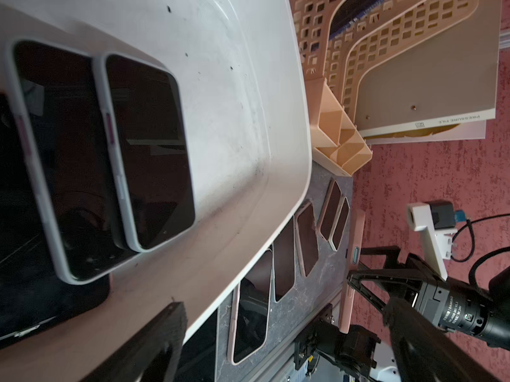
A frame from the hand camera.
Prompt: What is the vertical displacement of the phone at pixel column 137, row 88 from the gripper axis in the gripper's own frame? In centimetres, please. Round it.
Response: Up: 8 centimetres

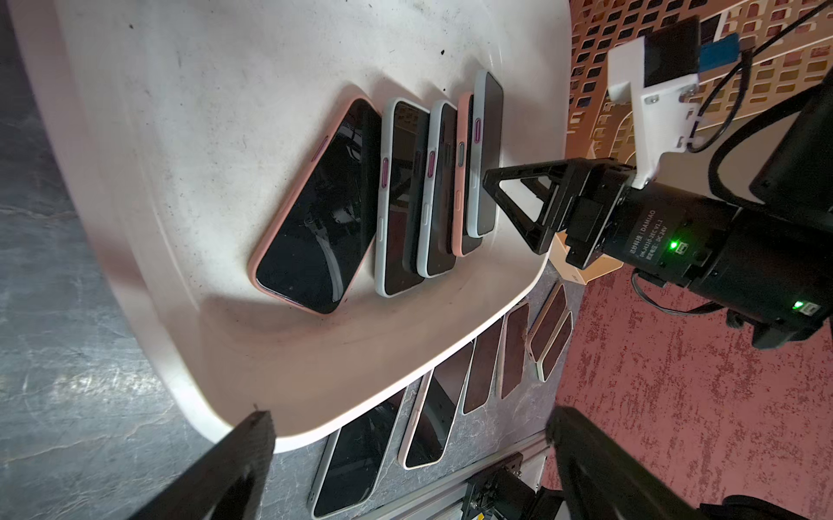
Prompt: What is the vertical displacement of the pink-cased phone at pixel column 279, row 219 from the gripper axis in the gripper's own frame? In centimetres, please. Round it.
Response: Up: 2 centimetres

